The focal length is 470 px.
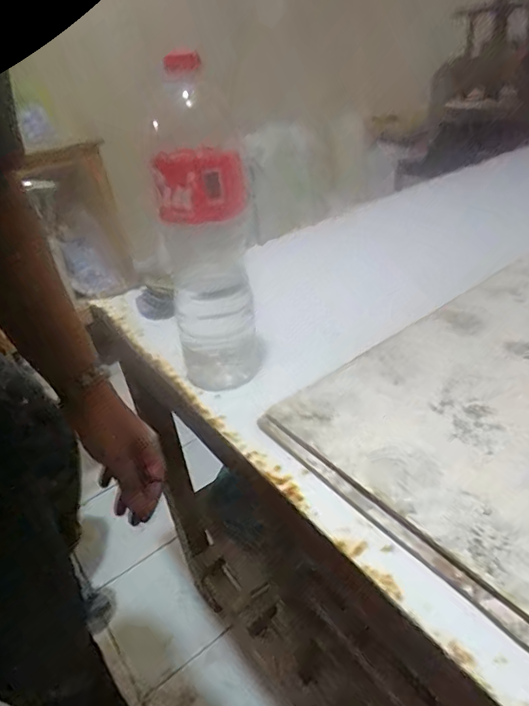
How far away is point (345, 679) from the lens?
2.405ft

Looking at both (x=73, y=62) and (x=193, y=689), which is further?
(x=193, y=689)

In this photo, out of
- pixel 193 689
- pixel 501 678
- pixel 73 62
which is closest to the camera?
pixel 501 678

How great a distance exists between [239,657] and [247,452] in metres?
0.838

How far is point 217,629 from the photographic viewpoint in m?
1.092

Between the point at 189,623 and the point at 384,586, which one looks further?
the point at 189,623

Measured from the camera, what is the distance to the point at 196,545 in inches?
40.27

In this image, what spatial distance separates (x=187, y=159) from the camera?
15.76 inches

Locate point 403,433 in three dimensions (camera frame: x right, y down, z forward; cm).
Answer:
(12.7, 7.3, 42.6)

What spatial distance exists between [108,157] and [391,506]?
42.5cm

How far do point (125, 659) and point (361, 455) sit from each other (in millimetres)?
984

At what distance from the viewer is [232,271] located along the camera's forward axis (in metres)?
0.505

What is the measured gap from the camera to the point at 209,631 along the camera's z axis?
1.092m

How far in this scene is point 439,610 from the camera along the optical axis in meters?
0.304

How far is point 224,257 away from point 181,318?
0.081 meters

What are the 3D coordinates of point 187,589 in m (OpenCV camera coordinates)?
(-0.192, 0.590, 1.169)

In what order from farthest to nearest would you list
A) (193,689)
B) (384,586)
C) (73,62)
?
(193,689) → (73,62) → (384,586)

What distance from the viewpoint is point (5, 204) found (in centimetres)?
40.4

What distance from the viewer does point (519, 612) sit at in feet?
0.956

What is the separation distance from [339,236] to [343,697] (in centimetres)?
71.4

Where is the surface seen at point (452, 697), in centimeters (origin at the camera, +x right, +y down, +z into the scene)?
(20.0, 36.6, 49.8)

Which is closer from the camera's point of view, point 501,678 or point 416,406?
point 501,678

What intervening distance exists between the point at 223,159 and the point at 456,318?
35.9 cm
